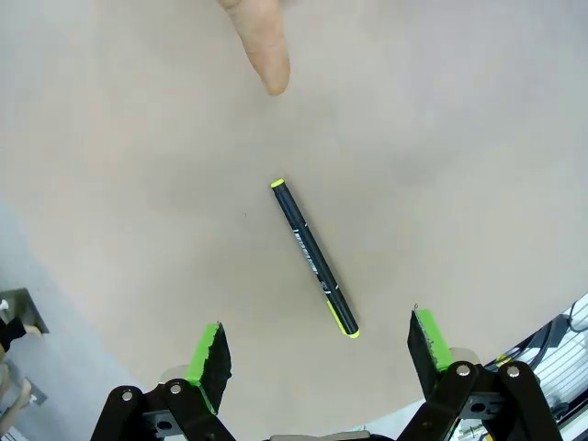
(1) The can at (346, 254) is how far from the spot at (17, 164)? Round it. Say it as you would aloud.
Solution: Can not found
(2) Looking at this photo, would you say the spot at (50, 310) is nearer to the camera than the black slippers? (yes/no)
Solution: Not in frame
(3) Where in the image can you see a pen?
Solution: (315, 259)
